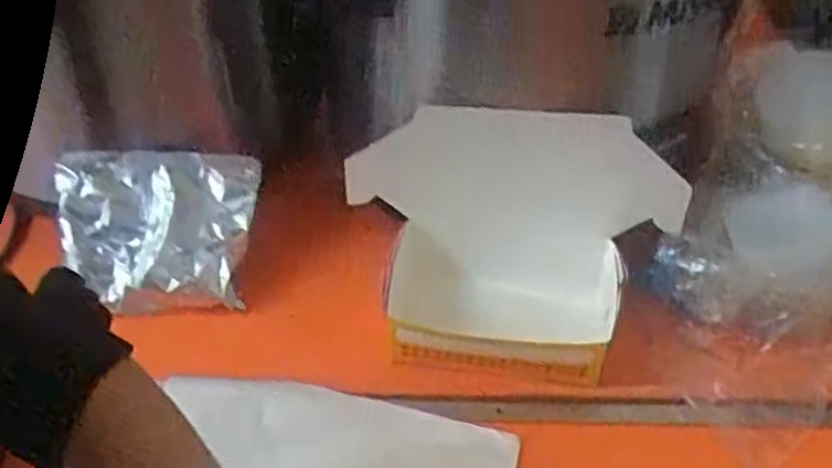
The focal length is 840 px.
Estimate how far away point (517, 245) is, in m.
0.606
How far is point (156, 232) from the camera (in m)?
0.708
